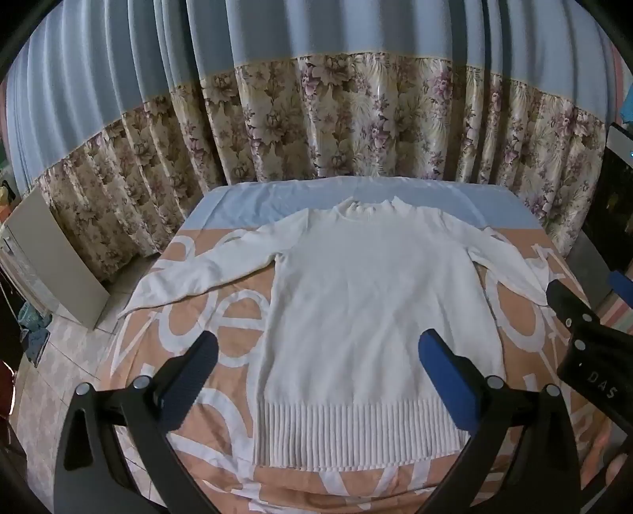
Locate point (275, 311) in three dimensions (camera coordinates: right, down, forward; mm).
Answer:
(-66, 81, 373)

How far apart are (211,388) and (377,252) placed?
373mm

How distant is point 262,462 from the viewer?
212mm

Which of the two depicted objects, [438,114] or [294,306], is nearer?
[294,306]

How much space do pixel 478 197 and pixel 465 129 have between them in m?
0.306

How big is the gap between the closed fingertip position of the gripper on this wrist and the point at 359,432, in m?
0.208

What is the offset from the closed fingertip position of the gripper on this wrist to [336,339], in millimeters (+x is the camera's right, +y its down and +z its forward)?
(27, 80, 206)

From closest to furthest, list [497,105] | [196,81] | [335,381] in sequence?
[335,381] → [497,105] → [196,81]

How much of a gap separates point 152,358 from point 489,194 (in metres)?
0.931

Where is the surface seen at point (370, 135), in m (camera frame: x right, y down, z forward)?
(0.185, -0.429, 0.750)

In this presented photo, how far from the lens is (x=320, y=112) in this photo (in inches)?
28.63

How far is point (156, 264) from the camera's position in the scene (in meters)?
0.495

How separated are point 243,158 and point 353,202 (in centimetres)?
57.5

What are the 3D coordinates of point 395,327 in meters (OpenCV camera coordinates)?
(0.116, 0.100, 0.337)

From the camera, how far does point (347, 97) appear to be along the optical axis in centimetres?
73.2

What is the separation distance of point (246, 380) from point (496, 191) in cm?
83.9

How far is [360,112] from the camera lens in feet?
2.441

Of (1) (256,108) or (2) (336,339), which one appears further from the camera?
(1) (256,108)

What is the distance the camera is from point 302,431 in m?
0.243

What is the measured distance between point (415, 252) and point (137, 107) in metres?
1.164

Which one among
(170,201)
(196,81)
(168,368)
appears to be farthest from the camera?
(170,201)

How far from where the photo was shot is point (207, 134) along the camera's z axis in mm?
779

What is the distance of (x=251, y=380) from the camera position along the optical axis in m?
0.302

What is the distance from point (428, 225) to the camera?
1.648 ft

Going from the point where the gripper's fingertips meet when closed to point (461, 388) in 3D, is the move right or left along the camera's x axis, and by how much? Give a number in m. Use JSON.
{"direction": "right", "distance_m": 0.051}

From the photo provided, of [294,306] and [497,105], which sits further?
[497,105]

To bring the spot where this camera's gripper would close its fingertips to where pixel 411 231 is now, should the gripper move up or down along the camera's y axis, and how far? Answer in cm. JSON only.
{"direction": "up", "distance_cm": 9.7}
